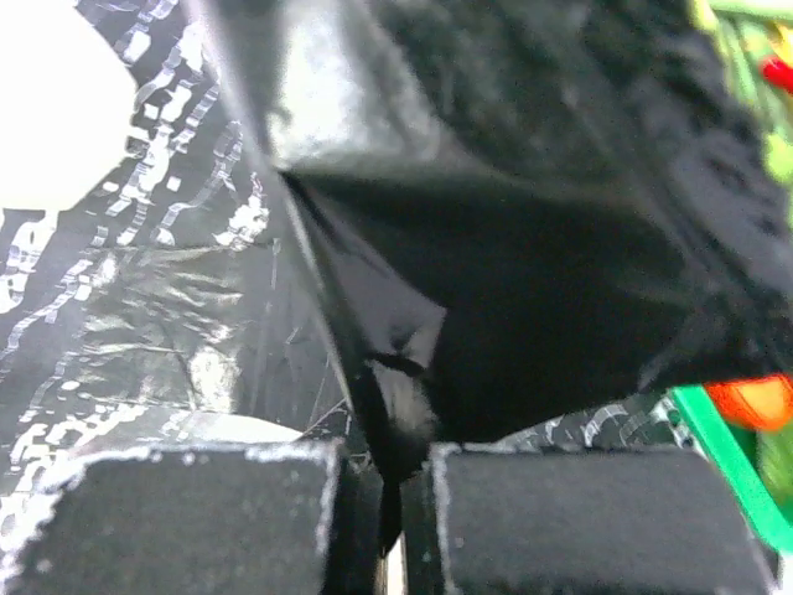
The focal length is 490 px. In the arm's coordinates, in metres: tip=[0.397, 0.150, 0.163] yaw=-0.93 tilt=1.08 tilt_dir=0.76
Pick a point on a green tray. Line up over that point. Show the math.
Green tray: at (727, 445)
Where the gripper would land: (454, 383)
Error right in the picture ≈ 0.122 m
Error up in the picture ≈ -0.031 m
Picture right, in the arm's axes = (cos(yaw), sin(yaw)) = (cos(-0.93), sin(-0.93)) = (0.598, -0.802)
Picture up, in the arm's axes = (-sin(yaw), cos(yaw)) = (0.802, 0.598)
Move = error right · picture right + error up · picture up = 0.122 · (0.598, -0.802) + (-0.031) · (0.802, 0.598) = (0.048, -0.116) m
New position = tip + move = (0.397, 0.150) + (0.048, -0.116) = (0.445, 0.034) m
Length of the move = √(0.048² + (-0.116)²) = 0.126 m
Already lined up (within 0.02 m)? 0.126 ≥ 0.02, so no
